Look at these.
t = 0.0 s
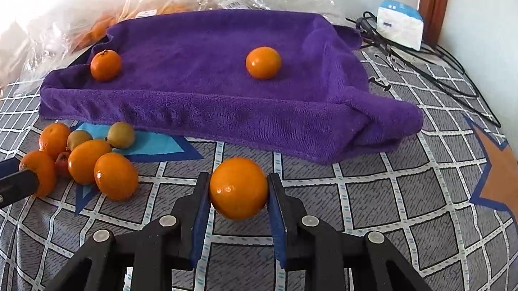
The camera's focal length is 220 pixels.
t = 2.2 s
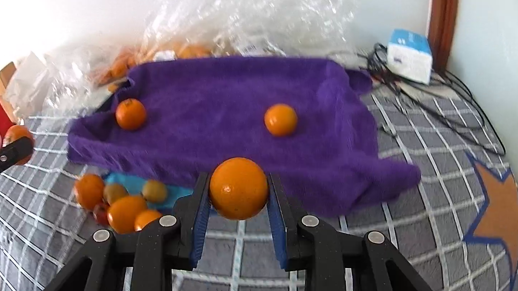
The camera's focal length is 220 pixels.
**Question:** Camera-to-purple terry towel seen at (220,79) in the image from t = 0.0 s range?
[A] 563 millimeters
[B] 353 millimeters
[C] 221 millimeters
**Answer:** C

